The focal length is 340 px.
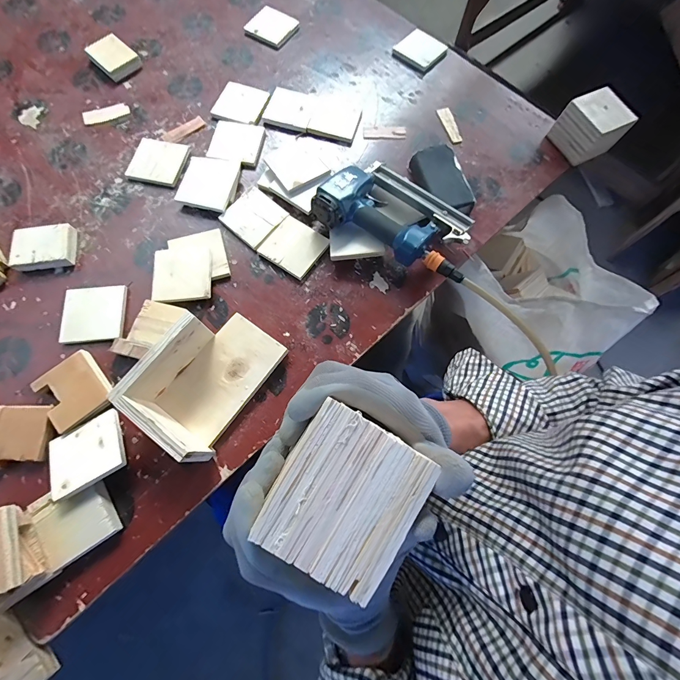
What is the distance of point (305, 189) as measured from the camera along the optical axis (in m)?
0.593

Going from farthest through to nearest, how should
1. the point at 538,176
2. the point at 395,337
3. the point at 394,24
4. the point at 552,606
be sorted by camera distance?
the point at 395,337
the point at 394,24
the point at 538,176
the point at 552,606

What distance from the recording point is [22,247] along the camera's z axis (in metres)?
0.543

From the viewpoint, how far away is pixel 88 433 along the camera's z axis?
1.547ft

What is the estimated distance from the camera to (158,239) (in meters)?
0.582

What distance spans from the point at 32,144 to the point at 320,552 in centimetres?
85.4

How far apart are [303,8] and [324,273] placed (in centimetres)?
64.9

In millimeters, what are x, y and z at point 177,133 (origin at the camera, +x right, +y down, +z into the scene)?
(-308, -391, 646)

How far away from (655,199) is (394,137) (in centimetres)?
140.2

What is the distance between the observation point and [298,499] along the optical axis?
19.6 centimetres

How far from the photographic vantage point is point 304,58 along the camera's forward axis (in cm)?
71.6

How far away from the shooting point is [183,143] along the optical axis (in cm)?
64.2

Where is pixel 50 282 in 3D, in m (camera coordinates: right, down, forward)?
(-0.472, -0.093, 0.556)

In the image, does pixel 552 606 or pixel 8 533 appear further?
pixel 8 533

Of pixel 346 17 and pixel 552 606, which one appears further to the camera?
pixel 346 17

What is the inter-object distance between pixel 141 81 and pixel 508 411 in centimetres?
87.7

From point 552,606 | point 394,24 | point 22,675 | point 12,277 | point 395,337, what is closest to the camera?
point 552,606

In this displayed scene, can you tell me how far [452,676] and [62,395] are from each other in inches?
21.84

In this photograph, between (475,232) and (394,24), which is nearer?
(475,232)

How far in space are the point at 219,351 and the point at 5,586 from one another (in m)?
0.346

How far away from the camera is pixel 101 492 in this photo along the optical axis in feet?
1.486

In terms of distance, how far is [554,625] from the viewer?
0.169m

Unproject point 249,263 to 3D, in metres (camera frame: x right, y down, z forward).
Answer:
(-0.152, -0.130, 0.576)
